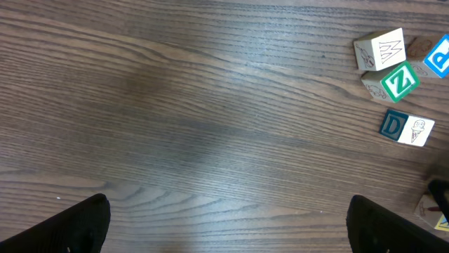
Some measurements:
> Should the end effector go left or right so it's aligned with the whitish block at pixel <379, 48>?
From what I can see, right.
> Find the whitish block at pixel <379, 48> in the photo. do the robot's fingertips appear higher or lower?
In the photo, the robot's fingertips appear lower than the whitish block at pixel <379, 48>.
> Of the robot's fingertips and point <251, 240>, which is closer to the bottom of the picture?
Point <251, 240> is closer to the bottom edge than the robot's fingertips.
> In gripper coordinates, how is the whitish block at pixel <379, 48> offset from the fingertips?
Go 142 mm to the right, 46 mm up and 147 mm forward.
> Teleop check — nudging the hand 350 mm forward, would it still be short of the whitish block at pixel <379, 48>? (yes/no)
no
